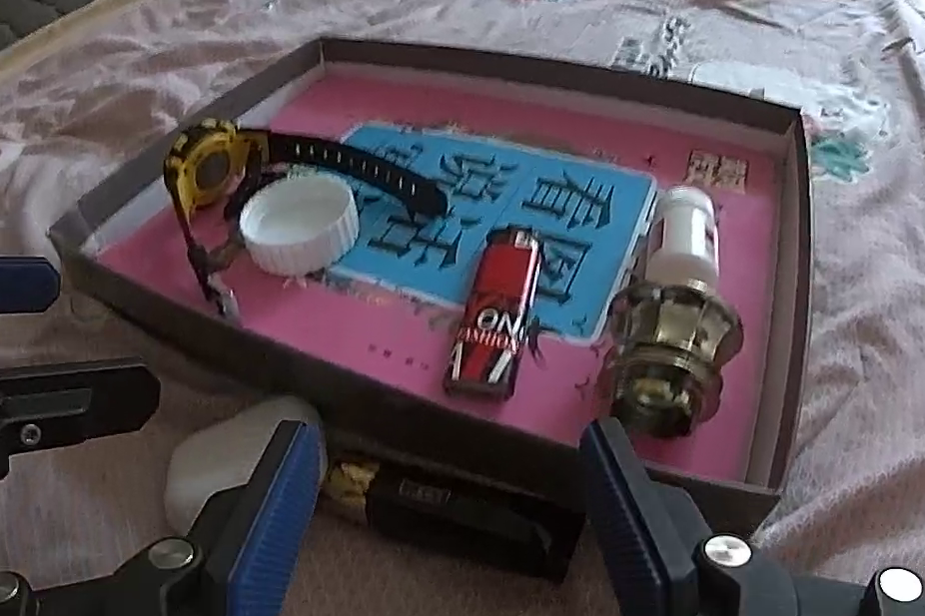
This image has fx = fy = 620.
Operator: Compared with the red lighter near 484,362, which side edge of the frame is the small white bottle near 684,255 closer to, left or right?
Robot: Right.
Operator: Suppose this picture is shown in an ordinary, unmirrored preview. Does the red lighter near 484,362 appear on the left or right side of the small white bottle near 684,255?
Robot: Left.
